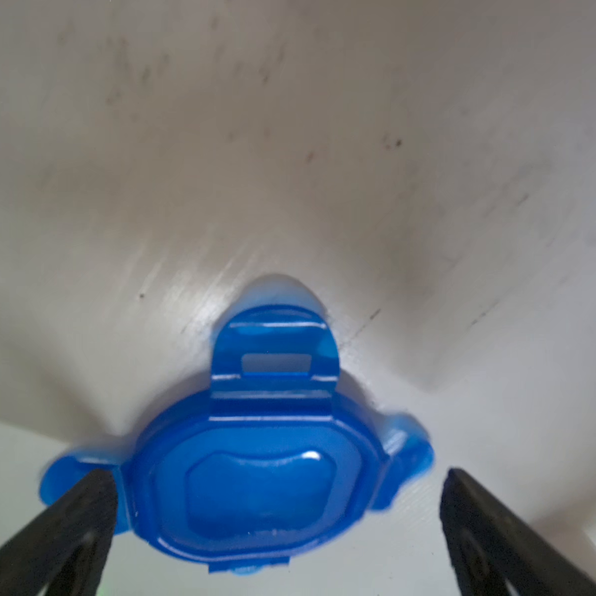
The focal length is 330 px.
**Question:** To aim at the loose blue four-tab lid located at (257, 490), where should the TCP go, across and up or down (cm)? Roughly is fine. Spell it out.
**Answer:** left: one centimetre, down: one centimetre

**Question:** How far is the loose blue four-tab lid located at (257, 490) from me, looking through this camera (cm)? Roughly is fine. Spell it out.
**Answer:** eleven centimetres

